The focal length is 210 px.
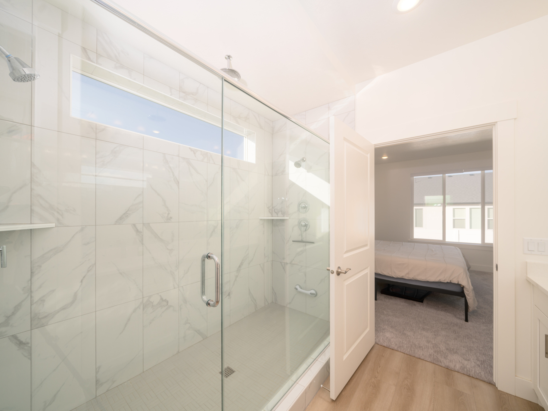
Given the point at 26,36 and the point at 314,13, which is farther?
the point at 314,13

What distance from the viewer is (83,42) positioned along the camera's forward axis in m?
1.11

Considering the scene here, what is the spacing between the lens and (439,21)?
1513 mm

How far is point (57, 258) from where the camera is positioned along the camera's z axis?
3.44 ft

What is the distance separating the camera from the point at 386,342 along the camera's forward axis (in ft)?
7.12

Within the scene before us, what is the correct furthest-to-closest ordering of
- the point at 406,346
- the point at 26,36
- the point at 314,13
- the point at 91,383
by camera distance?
the point at 406,346, the point at 314,13, the point at 91,383, the point at 26,36

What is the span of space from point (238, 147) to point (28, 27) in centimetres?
101

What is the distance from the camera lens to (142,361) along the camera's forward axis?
1.30 meters

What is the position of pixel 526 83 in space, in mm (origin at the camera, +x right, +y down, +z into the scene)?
(1799, -869, 1531)

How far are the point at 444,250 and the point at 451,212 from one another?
7.00ft

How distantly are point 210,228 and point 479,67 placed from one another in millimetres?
2405

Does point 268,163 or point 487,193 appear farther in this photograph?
point 487,193

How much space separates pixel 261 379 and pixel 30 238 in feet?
4.82

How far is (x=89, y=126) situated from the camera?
115cm

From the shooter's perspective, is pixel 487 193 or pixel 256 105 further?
pixel 487 193

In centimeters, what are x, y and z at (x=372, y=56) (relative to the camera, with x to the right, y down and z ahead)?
(86, -130, 185)

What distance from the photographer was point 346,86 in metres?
2.19

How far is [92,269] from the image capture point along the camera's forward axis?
3.84ft

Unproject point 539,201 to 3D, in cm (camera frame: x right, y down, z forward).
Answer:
(184, -3, 149)

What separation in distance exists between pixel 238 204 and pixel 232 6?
127 centimetres

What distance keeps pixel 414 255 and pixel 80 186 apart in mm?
3982

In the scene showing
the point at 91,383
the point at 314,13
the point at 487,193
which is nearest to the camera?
the point at 91,383

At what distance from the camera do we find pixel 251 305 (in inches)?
54.2
